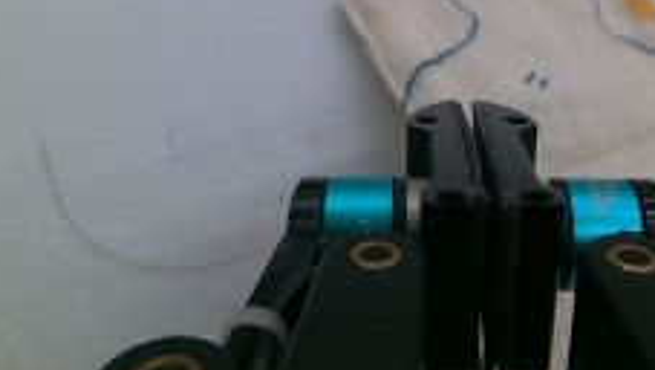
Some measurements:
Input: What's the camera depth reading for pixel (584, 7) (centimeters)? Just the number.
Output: 15
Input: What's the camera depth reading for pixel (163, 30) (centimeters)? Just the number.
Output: 14
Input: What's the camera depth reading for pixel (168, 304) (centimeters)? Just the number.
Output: 11
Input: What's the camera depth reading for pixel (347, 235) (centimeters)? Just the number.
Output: 7
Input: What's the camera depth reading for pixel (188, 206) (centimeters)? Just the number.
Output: 12
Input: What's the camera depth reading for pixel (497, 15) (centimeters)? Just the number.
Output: 15
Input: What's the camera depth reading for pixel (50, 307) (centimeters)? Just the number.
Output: 11
